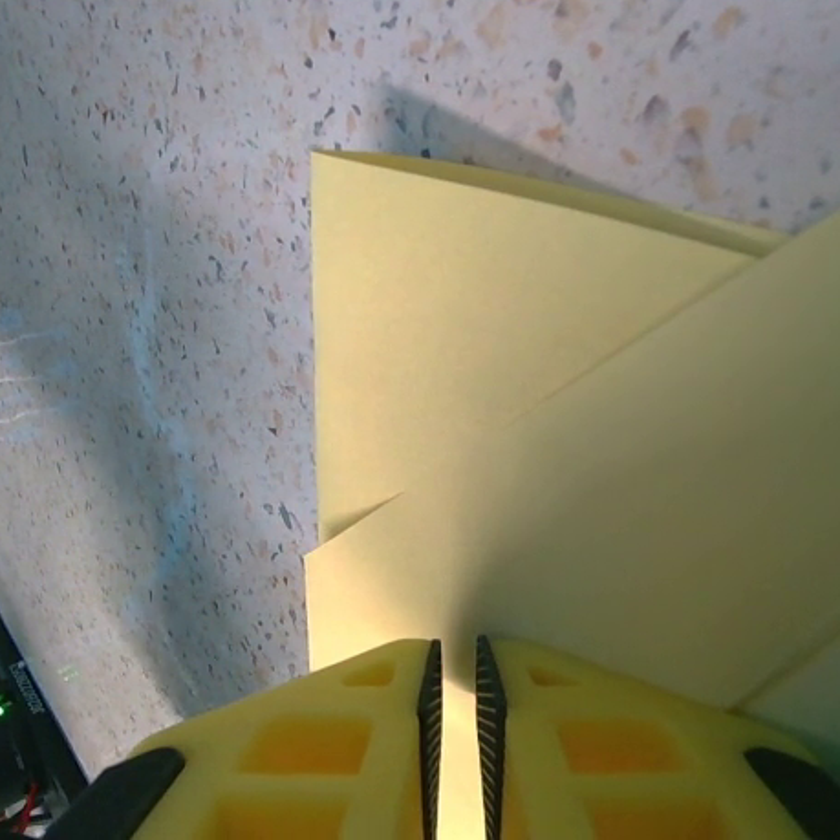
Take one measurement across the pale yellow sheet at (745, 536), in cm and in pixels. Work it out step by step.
True span: about 3.1 cm
Endpoints: (626, 347), (815, 647)
Span in pixels = sqrt((815 - 626)^2 + (647 - 347)^2) = 355 px
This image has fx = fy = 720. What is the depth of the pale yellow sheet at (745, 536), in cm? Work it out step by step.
Depth = focal length * true span / span in pixels = 720 * 3.1 / 355 = 6.3 cm
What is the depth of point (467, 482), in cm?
8.6
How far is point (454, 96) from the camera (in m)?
0.08
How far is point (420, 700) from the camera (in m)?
0.07
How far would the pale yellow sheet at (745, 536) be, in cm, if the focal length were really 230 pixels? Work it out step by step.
Depth = focal length * true span / span in pixels = 230 * 3.1 / 355 = 2.0 cm
